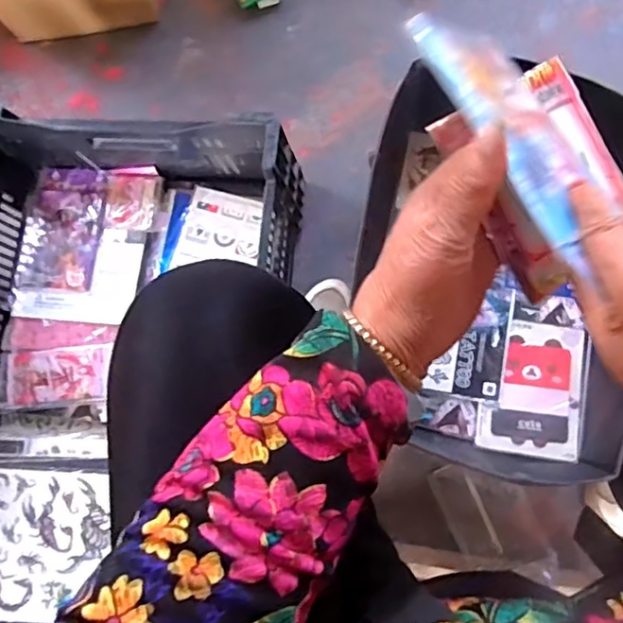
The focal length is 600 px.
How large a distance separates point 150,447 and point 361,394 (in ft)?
0.43

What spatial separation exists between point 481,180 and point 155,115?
2.564 ft

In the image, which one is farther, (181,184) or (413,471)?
(181,184)

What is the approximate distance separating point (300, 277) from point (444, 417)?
10.78 inches

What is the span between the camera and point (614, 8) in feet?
2.78

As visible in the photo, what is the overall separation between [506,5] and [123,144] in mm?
600

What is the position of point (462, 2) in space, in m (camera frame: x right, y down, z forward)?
(0.230, -0.470, 0.861)

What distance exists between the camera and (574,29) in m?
0.85

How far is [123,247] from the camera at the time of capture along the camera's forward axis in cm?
82.6

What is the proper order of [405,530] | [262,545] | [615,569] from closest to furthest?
[262,545] → [615,569] → [405,530]

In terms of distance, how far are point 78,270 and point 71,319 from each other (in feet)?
0.21

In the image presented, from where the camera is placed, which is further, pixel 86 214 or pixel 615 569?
pixel 86 214

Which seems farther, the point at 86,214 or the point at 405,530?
the point at 86,214

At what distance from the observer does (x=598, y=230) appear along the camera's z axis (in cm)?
25.8

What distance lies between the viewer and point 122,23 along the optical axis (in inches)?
36.46

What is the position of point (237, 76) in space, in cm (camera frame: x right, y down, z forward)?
(-11.2, -36.8, 92.8)

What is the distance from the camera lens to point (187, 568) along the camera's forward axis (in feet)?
0.92

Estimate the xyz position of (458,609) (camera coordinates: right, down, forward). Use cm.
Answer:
(7.7, 15.3, 30.9)

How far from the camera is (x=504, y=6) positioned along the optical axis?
86.4 centimetres

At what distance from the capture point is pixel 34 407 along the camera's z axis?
0.82 m

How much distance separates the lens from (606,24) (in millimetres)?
843

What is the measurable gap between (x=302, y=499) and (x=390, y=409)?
0.192 feet

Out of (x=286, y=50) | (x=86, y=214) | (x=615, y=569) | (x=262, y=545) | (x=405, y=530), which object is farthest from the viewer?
(x=286, y=50)
